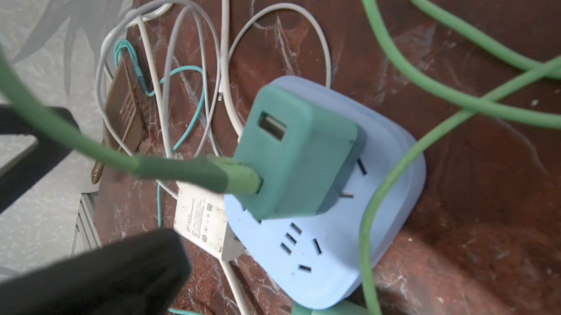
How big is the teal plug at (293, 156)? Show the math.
True span ≈ 3.9 cm
Edge pixels: (264, 219), (317, 106)
Span in pixels = √((317 - 264)² + (219 - 106)²) = 125 px
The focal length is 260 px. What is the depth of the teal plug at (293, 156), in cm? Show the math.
Depth = focal length × true span / span in pixels = 260 × 3.9 / 125 = 8.1 cm
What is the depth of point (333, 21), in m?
0.158
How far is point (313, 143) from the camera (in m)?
0.084
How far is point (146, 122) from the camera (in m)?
0.333
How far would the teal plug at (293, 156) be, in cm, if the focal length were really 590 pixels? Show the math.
Depth = focal length × true span / span in pixels = 590 × 3.9 / 125 = 18.4 cm
